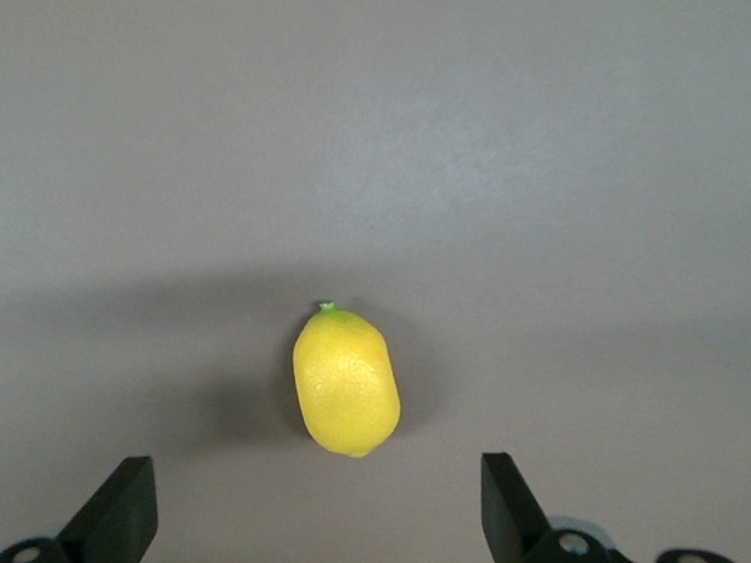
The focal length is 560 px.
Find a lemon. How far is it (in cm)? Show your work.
Location: (341, 361)
Opposite edges: (326, 302), (362, 455)
Span in the image = √((362 − 326)² + (455 − 302)²) = 157 px
Real span ≈ 9.0 cm
Distance from the camera = focal length × real span ÷ span in the image = 560 × 9.0 ÷ 157 = 32.1 cm
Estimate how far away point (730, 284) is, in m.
0.357
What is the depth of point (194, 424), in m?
0.358
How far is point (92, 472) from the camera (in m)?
0.359
